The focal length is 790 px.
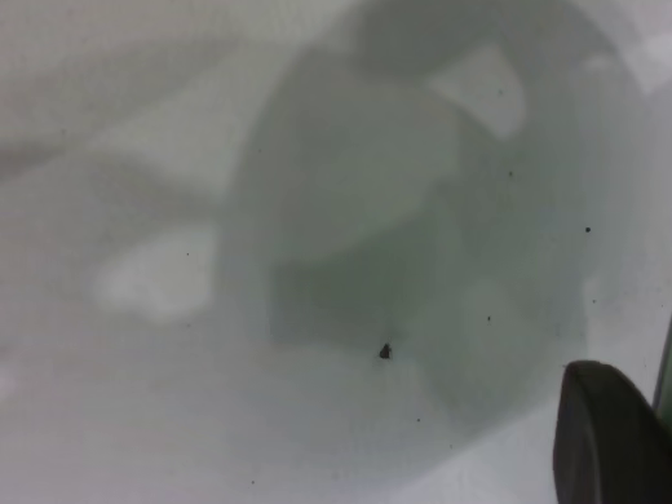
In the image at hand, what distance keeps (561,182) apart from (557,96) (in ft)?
0.100

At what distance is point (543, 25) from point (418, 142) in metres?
0.068

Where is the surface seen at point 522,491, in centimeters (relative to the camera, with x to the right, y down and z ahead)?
(6.2, 8.0, 26.8)

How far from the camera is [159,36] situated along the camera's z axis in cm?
21.8

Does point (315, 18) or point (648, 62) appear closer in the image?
point (315, 18)

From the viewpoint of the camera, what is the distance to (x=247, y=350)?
227mm

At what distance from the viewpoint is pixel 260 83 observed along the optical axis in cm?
23.1

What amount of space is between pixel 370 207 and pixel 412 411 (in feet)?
0.216

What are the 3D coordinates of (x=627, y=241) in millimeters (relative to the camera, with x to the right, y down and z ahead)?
(107, -4, 291)

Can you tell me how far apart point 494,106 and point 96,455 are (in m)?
0.165

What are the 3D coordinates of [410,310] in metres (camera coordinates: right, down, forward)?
(0.024, 0.019, 0.251)

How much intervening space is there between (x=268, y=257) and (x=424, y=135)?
0.220ft

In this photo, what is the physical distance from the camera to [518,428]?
26.8 centimetres

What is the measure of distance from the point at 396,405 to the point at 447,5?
0.131 meters

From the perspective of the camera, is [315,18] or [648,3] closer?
[315,18]

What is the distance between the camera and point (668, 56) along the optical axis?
0.996ft

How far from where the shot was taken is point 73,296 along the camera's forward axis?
20.7cm

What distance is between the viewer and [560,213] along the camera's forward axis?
278mm

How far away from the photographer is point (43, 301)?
0.204 m

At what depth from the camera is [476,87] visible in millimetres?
264
